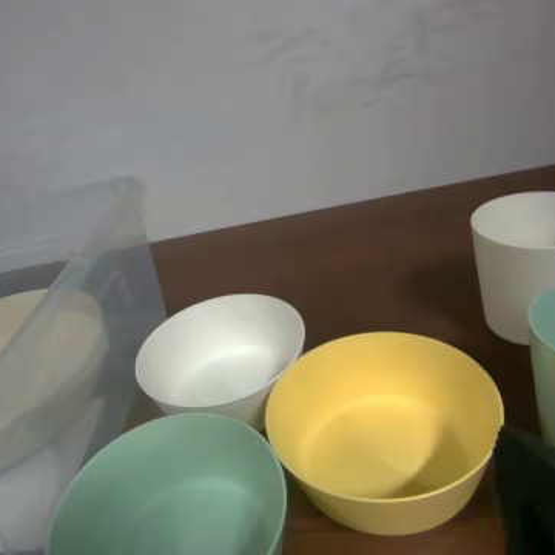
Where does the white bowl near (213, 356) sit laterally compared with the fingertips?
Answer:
1.4 centimeters to the left
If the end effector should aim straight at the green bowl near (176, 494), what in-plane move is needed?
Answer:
3.2 centimeters to the left, then 17.0 centimeters down
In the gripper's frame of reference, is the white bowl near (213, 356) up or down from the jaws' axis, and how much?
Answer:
15.5 centimeters down
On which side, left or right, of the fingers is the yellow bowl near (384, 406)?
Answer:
right
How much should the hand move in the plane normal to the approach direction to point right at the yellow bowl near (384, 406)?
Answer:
9.8 centimeters to the right, then 13.6 centimeters down
